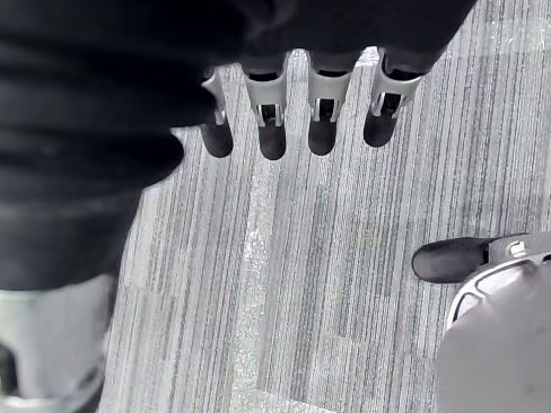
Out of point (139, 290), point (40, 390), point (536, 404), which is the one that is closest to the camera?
point (40, 390)

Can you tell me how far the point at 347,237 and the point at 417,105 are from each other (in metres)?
0.259

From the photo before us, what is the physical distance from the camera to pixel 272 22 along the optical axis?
0.068m

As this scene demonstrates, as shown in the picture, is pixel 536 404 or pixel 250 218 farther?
pixel 250 218

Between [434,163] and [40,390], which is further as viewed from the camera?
[434,163]

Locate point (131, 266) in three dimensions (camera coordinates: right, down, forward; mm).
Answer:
(-333, 140, 781)

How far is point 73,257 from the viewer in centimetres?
6.3

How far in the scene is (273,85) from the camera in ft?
0.457

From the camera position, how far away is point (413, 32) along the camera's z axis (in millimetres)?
78

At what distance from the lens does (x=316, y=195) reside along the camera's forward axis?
2.116 ft

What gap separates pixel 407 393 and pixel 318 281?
224mm

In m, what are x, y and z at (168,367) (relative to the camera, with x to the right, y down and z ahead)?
(-0.226, 0.341, 0.717)

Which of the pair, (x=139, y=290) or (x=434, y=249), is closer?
(x=434, y=249)

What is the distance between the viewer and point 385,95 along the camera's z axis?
5.20 inches

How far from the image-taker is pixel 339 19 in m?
0.074

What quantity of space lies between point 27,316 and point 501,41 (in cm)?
71.1

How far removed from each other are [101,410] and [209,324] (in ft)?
1.156

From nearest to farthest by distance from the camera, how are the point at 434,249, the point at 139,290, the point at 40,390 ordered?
1. the point at 40,390
2. the point at 434,249
3. the point at 139,290

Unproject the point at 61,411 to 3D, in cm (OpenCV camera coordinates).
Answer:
(-4.6, 4.4, 7.2)

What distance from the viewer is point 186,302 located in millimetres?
719

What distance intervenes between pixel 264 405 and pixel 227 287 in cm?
22.9

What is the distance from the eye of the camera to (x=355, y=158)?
0.626 meters

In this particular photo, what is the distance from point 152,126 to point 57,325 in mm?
43
